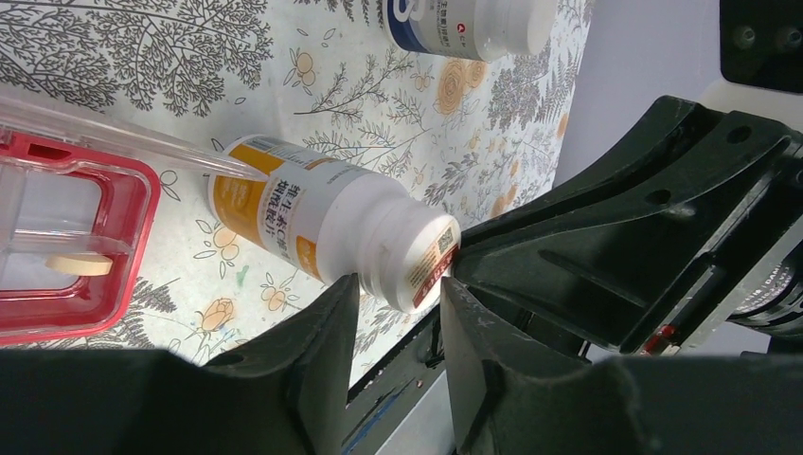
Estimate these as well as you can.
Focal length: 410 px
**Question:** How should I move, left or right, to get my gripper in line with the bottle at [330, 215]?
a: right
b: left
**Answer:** b

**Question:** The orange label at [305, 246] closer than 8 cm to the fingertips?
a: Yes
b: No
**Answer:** a

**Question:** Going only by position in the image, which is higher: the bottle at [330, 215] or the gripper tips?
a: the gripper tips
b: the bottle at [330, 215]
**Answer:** b

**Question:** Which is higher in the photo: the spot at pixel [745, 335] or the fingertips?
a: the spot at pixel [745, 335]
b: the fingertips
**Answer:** b

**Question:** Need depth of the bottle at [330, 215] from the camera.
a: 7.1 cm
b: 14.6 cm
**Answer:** b

